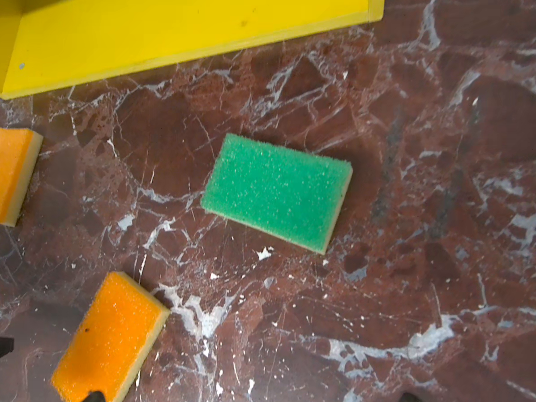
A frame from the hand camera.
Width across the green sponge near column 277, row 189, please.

approx. 0.07 metres

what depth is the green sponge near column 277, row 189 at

approx. 0.25 metres

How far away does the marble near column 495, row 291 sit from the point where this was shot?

approx. 0.20 metres

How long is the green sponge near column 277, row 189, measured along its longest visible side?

approx. 0.11 metres

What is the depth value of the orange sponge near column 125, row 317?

approx. 0.27 metres

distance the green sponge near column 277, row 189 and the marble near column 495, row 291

approx. 0.16 metres

